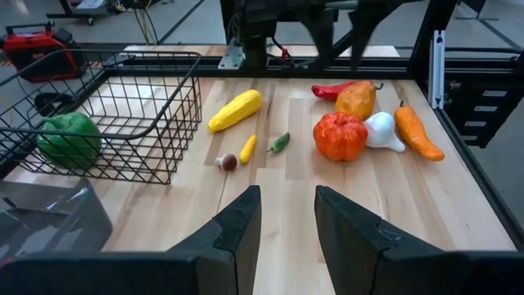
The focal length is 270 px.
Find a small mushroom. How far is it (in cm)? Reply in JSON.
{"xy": [228, 161], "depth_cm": 40.0}
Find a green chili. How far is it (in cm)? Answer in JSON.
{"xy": [278, 142], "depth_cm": 43.7}
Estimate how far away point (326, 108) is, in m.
0.520
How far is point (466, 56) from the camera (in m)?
0.577
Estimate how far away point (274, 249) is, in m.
0.319
